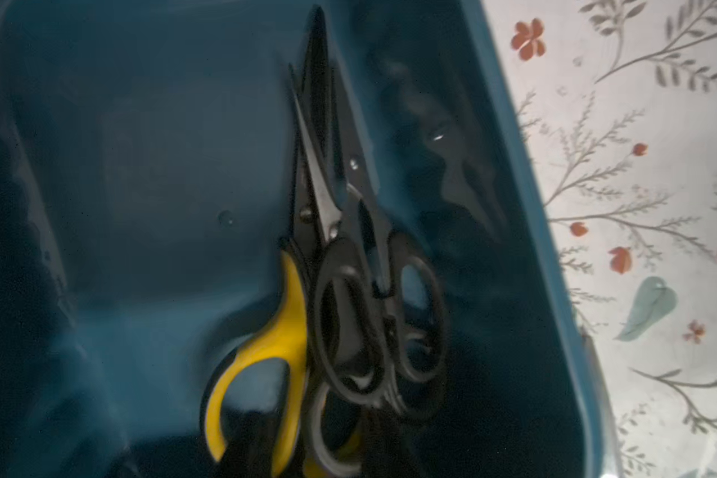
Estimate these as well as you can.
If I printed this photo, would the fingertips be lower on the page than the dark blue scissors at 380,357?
Yes.
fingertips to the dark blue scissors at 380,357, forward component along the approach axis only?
About 34 millimetres along the axis.
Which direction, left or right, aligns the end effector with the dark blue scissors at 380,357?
Going by the photo, right.
